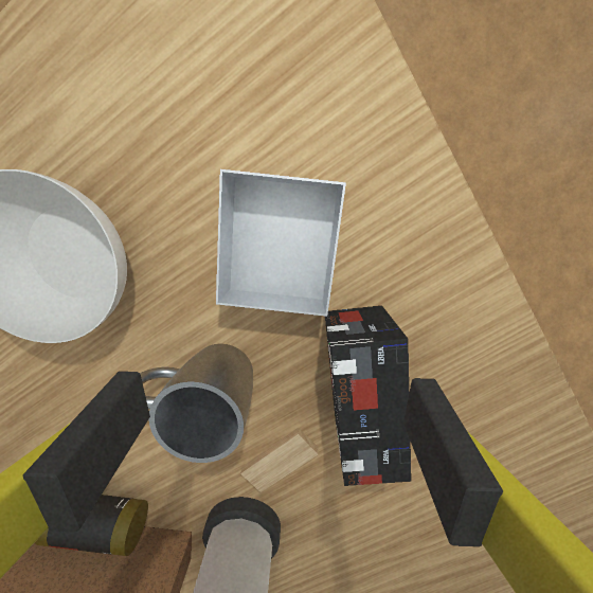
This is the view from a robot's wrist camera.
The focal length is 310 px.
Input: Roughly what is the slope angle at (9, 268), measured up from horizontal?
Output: 50 deg
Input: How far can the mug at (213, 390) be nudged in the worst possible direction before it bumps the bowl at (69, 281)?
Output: 5.3 cm
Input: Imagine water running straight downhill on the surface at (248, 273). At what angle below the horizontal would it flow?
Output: 0 deg
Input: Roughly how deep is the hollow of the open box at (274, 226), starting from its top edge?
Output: 4.2 cm
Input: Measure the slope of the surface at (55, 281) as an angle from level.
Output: 0 deg
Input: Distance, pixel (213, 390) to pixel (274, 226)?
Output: 14.5 cm
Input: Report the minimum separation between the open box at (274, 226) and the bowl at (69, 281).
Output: 7.5 cm
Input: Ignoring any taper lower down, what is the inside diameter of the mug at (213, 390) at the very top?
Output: 6.5 cm
